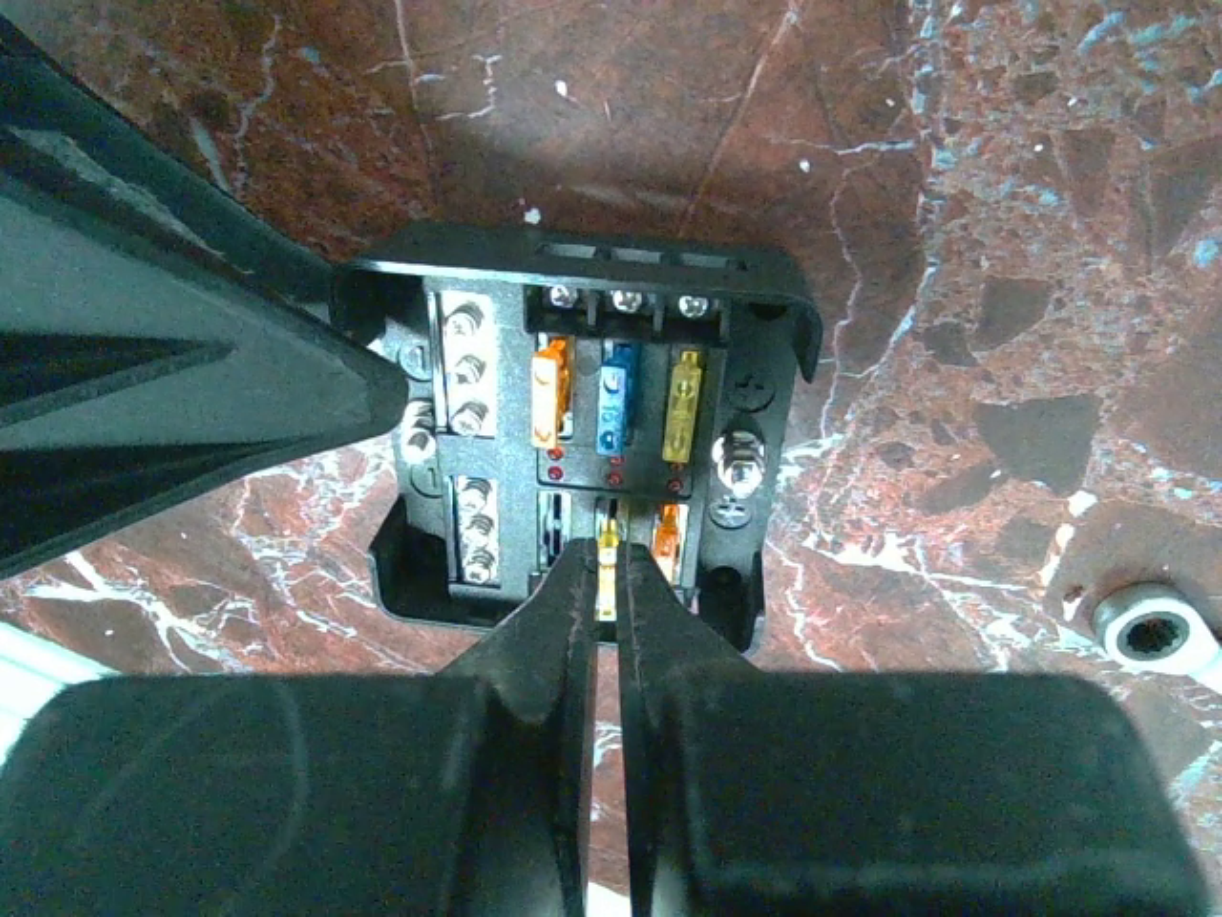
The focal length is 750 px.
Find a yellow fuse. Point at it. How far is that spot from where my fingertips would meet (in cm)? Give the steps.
Where the fingertips would meet: at (587, 555), depth ≈ 14.9 cm
Yellow fuse: at (684, 381), depth ≈ 13.6 cm
Ahead = object depth − fingertip depth = 13.6 − 14.9 = -1.3 cm
Right of the fingertips ≈ 1.8 cm
Down from the fingertips ≈ -3.3 cm
Distance = √(ahead² + right² + down²) = √((-1.3)² + 1.8² + (-3.3)²) = 4.0 cm
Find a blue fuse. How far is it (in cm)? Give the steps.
Pixel: (617, 377)
Edge pixels: (611, 455), (621, 345)
Size in pixels = √((621 − 611)² + (455 − 345)²) = 110 px
Physical size ≈ 2.1 cm
Depth = focal length × physical size ÷ size in pixels = 750 × 2.1 ÷ 110 = 14.3 cm
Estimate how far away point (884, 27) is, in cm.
13.0
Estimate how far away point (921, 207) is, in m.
0.144
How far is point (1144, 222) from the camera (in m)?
0.140
